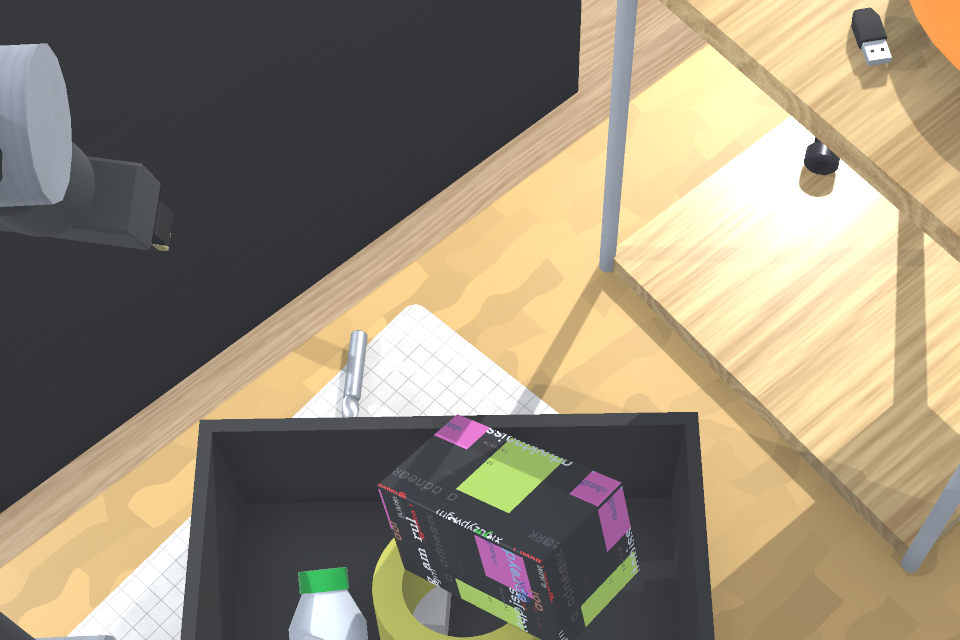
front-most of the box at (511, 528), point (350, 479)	The box at (511, 528)
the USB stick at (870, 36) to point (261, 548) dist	20.1 inches
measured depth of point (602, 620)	40.0 inches
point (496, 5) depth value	66.5 inches
